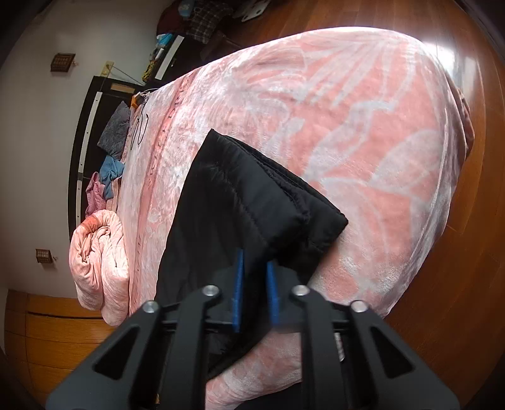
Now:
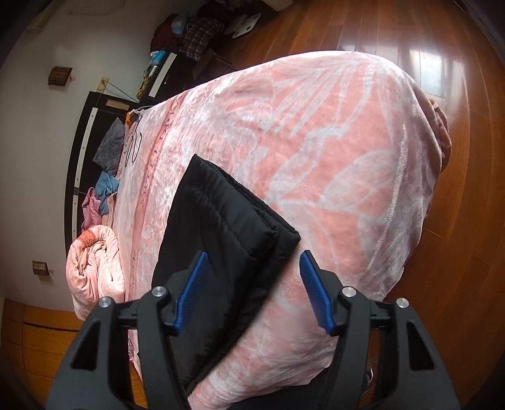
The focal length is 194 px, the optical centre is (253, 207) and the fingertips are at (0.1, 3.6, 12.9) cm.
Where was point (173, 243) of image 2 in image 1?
[184, 227]
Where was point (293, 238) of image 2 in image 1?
[340, 221]
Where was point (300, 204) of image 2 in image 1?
[348, 182]
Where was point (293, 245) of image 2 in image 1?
[339, 230]
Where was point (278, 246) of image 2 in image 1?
[321, 231]
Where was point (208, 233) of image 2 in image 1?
[222, 214]
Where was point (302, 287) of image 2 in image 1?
[347, 279]
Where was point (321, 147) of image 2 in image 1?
[370, 120]
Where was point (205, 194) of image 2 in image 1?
[221, 169]
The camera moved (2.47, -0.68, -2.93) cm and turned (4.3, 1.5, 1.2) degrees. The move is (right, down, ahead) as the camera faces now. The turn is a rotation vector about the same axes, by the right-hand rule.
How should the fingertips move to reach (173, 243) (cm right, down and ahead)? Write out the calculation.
In image 1: (184, 227)
Lens distortion: small
Corrected for the turn = (184, 227) rotated by (-4.3, -1.5, -1.2) degrees = (178, 244)
Disparity in x = 178 - 173 = 5 px, too small to triangulate
Estimated depth ≈ 25.8 cm
Right of the camera ≈ -11.5 cm
Down from the camera ≈ 5.3 cm
From the fingertips = (right, down, depth) - fingertips = (-11.5, 5.3, 25.8) - (0.1, 3.6, 12.9) = (-11.6, 1.7, 12.9) cm
Is that point where the fingertips would close? no
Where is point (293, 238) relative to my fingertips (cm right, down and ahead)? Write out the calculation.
In image 1: (340, 221)
Lens distortion: too large to triangulate
Estimated depth ≈ 14.6 cm
Right of the camera = (x - centre x) · depth / focal length = (293 - 253) · 14.6 / 194 = 3.0 cm
Down from the camera = (y - centre y) · depth / focal length = (238 - 207) · 14.6 / 194 = 2.3 cm
From the fingertips = (right, down, depth) - fingertips = (3.0, 2.3, 14.6) - (0.1, 3.6, 12.9) = (2.9, -1.3, 1.7) cm
Is that point where the fingertips would close? no
